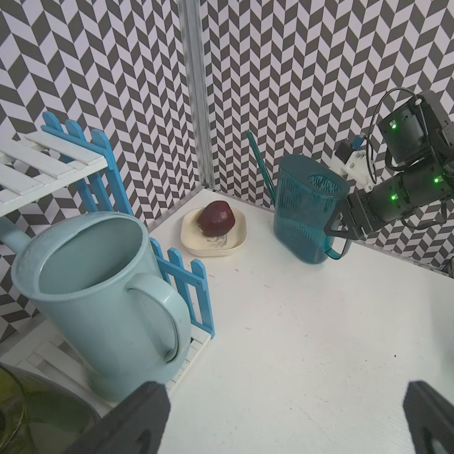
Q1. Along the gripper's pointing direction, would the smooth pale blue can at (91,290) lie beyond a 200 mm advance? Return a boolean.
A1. false

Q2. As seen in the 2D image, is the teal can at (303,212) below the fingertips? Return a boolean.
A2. false

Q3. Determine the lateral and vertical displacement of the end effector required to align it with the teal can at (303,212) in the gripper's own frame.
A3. right by 8.8 cm, then down by 10.9 cm

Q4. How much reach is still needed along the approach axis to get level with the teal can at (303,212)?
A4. around 40.7 cm

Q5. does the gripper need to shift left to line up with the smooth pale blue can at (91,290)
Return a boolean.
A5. true

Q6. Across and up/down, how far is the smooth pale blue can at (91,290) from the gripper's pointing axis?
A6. left by 13.9 cm, then down by 4.7 cm

